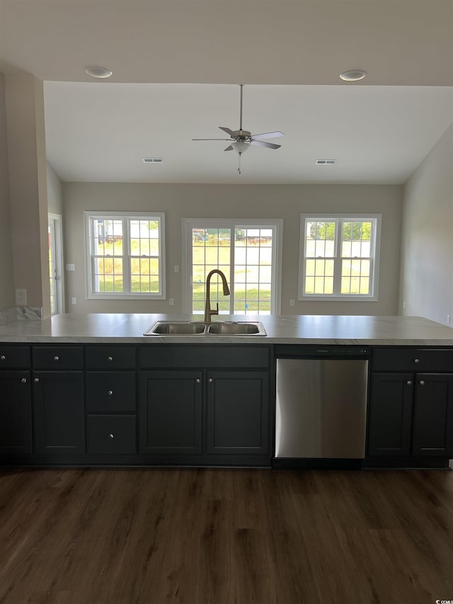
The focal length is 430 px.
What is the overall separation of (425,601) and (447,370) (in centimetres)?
142

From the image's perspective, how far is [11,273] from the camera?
130 inches

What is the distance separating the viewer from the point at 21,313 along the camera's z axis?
11.0ft

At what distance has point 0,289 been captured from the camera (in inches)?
124

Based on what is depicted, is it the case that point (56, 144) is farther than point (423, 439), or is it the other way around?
point (56, 144)

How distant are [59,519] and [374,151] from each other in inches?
251

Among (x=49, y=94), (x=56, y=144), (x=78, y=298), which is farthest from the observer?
(x=78, y=298)

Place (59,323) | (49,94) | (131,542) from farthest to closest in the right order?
(49,94) → (59,323) → (131,542)

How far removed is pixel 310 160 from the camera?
6832 millimetres

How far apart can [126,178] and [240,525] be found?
647cm

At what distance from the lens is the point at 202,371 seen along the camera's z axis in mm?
2736

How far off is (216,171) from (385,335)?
5206mm

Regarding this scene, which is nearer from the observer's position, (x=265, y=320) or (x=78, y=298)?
(x=265, y=320)

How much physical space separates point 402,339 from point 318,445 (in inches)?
34.2

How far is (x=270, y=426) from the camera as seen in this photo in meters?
2.77

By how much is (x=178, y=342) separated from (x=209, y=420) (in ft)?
1.82

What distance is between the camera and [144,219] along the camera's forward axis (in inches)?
304

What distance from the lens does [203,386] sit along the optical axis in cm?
275

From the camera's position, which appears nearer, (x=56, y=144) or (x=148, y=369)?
(x=148, y=369)

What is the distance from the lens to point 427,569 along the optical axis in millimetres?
1924

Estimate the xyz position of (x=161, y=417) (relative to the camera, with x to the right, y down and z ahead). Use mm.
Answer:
(-426, 751, 2770)

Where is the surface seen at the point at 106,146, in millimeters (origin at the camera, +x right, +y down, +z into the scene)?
(-1823, -2367, 6465)

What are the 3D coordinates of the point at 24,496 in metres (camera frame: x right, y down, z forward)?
(-1.19, 1.14, 2.50)
